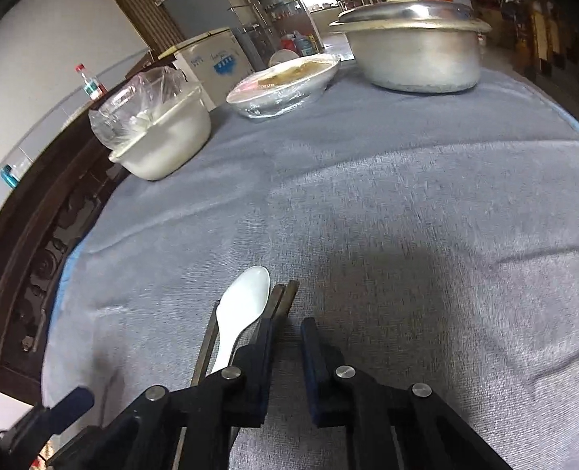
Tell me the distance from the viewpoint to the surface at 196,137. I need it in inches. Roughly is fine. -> It's roughly 13in from the lens.
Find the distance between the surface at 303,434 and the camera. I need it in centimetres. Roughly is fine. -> Roughly 9cm.
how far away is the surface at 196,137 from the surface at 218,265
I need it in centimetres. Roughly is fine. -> approx 24cm
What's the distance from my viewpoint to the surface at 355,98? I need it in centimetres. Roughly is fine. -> Depth: 27cm.
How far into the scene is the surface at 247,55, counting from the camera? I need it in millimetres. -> 1991mm, roughly.
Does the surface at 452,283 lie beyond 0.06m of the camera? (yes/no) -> yes
